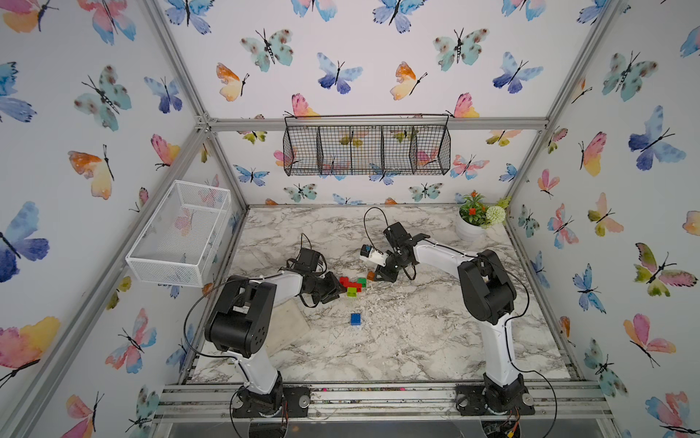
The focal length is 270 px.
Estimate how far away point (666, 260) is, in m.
0.600
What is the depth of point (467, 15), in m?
0.742
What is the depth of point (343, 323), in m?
0.898
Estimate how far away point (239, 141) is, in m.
1.024
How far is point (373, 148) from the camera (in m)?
1.003
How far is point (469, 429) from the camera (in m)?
0.717
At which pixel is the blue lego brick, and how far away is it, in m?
(356, 318), 0.891 m
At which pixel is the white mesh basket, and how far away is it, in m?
(184, 234), 0.885 m
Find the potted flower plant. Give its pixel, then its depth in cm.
(473, 218), 100.7 cm
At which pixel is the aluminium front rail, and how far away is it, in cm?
(174, 403), 76.4 cm
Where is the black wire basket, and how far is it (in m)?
(331, 143), 0.992 m
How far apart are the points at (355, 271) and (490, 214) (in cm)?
53.0
